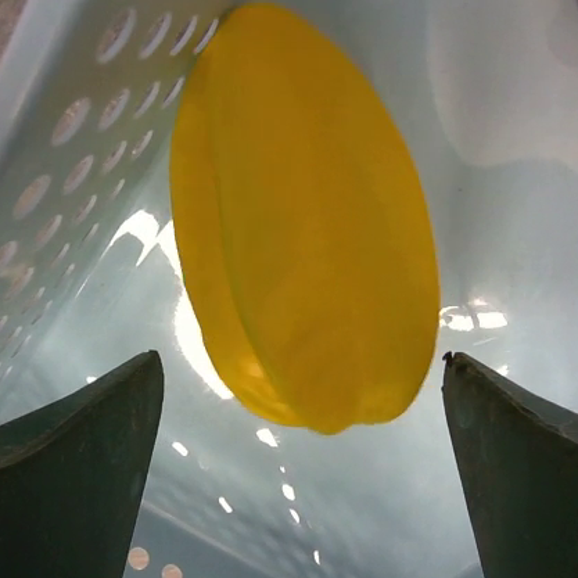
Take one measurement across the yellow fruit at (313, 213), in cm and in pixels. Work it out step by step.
True size ≈ 6.3 cm
Endpoints: (177, 243), (422, 190)
Size in pixels = √((422 − 177)² + (243 − 190)²) = 251 px
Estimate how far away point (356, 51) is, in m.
0.14
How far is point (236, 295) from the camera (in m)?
0.12
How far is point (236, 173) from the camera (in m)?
0.12
